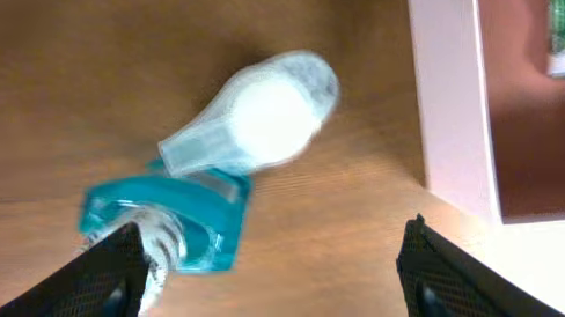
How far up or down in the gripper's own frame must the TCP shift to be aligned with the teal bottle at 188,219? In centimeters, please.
down: 4.5

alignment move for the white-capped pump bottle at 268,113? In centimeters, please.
left: 0.2 / up: 1.2

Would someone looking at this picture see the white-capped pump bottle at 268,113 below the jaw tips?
no

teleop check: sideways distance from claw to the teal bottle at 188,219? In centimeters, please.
left: 3.8

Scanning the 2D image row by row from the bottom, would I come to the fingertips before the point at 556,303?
no

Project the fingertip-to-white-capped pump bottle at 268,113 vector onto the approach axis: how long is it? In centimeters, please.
4.8

